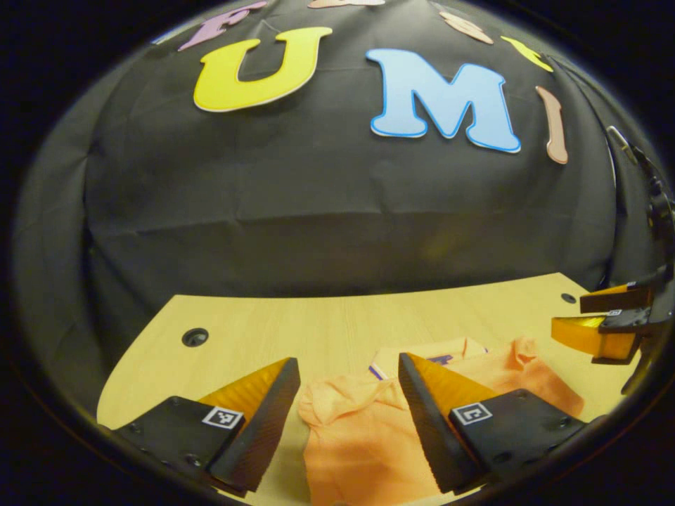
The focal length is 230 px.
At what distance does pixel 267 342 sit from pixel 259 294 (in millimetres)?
206

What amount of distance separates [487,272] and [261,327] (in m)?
0.562

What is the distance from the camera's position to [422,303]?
0.440 meters

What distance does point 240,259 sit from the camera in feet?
1.636

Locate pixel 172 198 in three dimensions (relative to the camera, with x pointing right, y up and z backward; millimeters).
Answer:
(-408, 154, -430)

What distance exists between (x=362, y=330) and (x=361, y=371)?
99mm

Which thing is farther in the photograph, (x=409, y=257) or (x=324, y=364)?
(x=409, y=257)

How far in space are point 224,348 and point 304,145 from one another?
1.536 ft

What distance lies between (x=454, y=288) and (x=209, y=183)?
0.631 meters

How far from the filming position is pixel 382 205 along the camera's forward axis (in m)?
0.453

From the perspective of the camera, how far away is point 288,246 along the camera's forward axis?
1.601 feet

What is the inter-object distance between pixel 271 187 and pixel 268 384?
42.9 cm

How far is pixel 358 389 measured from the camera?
10.29 inches

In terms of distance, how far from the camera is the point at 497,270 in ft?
1.617

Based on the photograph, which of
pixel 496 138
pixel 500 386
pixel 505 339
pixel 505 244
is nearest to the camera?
pixel 500 386

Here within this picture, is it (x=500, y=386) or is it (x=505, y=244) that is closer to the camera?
(x=500, y=386)

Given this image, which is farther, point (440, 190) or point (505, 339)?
point (440, 190)

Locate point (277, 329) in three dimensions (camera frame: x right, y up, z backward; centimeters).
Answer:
(-11.4, -16.2, -38.7)

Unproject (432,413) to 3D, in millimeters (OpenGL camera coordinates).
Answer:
(39, -77, -65)

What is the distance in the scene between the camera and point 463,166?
403 mm

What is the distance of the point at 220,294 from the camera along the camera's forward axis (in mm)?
534

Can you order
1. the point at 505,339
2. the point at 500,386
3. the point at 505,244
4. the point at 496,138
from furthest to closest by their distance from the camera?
the point at 505,244 → the point at 496,138 → the point at 505,339 → the point at 500,386

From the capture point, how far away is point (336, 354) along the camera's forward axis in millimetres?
332
